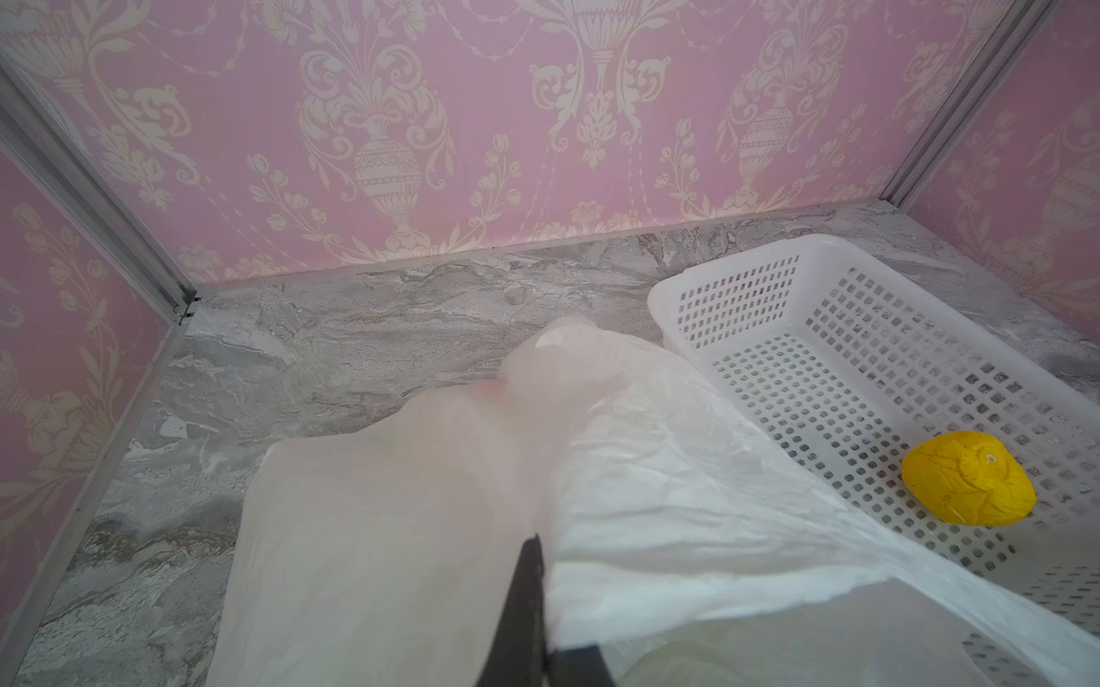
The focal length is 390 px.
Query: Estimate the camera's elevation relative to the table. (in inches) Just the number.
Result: 14
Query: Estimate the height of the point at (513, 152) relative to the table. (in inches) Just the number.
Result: 5
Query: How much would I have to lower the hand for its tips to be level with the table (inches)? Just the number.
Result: 10
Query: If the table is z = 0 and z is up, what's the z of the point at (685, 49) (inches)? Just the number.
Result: 9
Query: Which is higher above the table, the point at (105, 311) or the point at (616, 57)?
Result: point at (616, 57)
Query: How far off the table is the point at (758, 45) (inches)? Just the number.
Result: 9
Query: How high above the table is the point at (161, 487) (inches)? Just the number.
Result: 0
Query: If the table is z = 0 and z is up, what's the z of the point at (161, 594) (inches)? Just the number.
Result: 0
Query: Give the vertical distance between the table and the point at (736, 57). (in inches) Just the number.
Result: 8
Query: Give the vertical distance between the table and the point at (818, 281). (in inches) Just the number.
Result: 3
